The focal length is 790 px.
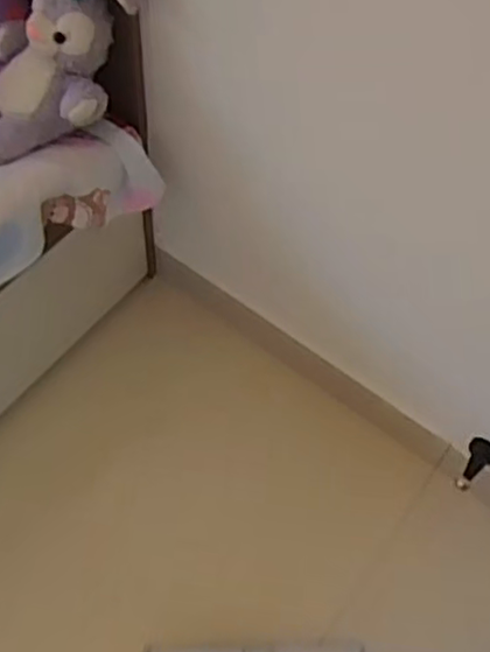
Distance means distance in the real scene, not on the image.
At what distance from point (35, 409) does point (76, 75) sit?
0.689 metres

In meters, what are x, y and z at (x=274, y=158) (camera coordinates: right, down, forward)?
(0.044, -0.245, 1.143)

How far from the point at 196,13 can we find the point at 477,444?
2.302 ft

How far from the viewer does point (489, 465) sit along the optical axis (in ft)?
3.697

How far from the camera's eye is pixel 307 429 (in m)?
1.318

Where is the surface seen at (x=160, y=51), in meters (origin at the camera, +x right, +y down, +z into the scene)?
(-0.109, -0.354, 1.001)

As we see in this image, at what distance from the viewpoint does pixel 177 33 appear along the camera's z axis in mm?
982

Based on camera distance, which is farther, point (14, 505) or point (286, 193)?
point (14, 505)

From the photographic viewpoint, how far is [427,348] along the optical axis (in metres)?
1.015

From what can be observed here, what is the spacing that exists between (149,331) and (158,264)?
126 mm

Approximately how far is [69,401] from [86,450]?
96 mm

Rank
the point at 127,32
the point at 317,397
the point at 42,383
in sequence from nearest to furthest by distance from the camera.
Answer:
the point at 127,32 < the point at 317,397 < the point at 42,383

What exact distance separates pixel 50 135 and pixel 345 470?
70.5 centimetres

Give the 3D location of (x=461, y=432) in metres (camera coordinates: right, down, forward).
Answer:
(0.305, 0.148, 1.135)

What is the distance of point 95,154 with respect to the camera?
1.011 metres

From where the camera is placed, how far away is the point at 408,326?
99.2 cm

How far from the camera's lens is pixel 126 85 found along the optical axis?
1017 millimetres

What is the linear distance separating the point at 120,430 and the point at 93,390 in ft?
0.288

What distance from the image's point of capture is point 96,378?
1.444 metres

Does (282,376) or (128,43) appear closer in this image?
(128,43)

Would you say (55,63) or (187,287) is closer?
(55,63)

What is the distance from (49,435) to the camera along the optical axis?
1454 millimetres

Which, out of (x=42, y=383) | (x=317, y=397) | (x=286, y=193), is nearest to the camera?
(x=286, y=193)
